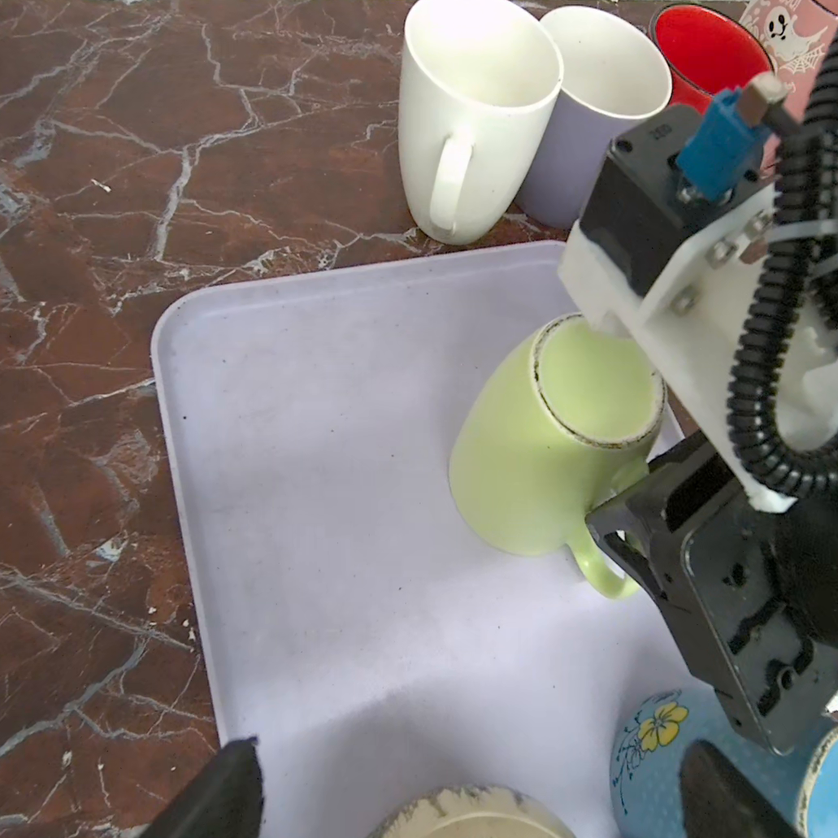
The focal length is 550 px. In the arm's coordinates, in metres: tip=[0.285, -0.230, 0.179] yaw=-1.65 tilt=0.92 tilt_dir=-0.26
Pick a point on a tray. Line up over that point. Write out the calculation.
Tray: at (343, 527)
Spot straight below the gripper: (383, 753)
Gap right in the image ≈ -0.027 m
Gap up in the image ≈ 0.094 m
Image right, in the arm's axes = (cos(yaw), sin(yaw)) = (cos(-1.65), sin(-1.65)) = (-0.079, -0.997)
Image up, in the arm's axes = (-sin(yaw), cos(yaw)) = (0.997, -0.079)
Move = gap right * image right + gap up * image up = -0.027 * (-0.079, -0.997) + 0.094 * (0.997, -0.079) = (0.096, 0.019) m
Target = tip + move = (0.285, -0.230) + (0.096, 0.019) = (0.381, -0.211) m
Distance to move = sqrt(0.096^2 + 0.019^2) = 0.098 m
Lined up before the move (within 0.02 m)? 0.098 >= 0.02, so no
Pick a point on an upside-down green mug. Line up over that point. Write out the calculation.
Upside-down green mug: at (527, 476)
Spot straight below the gripper: (383, 753)
Gap right in the image ≈ 0.045 m
Gap up in the image ≈ 0.096 m
Image right, in the arm's axes = (cos(yaw), sin(yaw)) = (cos(-1.65), sin(-1.65)) = (-0.079, -0.997)
Image up, in the arm's axes = (-sin(yaw), cos(yaw)) = (0.997, -0.079)
Move = gap right * image right + gap up * image up = 0.045 * (-0.079, -0.997) + 0.096 * (0.997, -0.079) = (0.092, -0.052) m
Target = tip + move = (0.285, -0.230) + (0.092, -0.052) = (0.377, -0.282) m
Distance to move = sqrt(0.092^2 + (-0.052)^2) = 0.106 m
Lined up before the move (within 0.02 m)? 0.106 >= 0.02, so no
